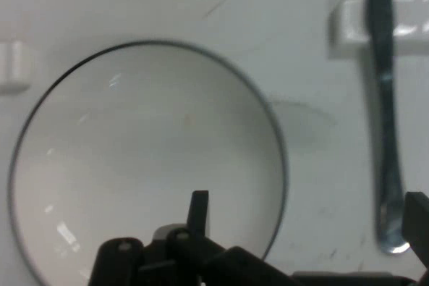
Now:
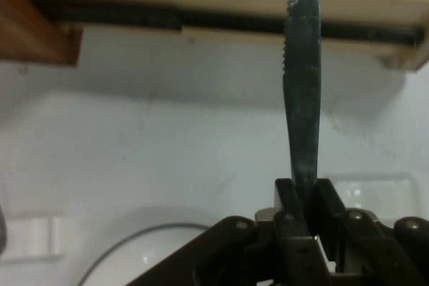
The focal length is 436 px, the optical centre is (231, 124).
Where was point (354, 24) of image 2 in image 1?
out of view
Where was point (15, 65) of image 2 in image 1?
out of view
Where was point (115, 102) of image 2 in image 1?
out of view
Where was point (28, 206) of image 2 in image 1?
out of view
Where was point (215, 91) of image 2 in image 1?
out of view
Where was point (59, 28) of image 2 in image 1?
out of view
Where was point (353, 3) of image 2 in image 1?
out of view
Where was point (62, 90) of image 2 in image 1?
out of view
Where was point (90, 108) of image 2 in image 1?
out of view
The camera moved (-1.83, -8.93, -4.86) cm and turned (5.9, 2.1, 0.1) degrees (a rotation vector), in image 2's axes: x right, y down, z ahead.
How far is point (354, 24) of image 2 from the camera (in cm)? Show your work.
Same point in image 1: out of view, so can't triangulate
Estimated depth ≈ 32.7 cm
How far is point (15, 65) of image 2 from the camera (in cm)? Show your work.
Same point in image 1: out of view, so can't triangulate
Estimated depth ≈ 40.6 cm
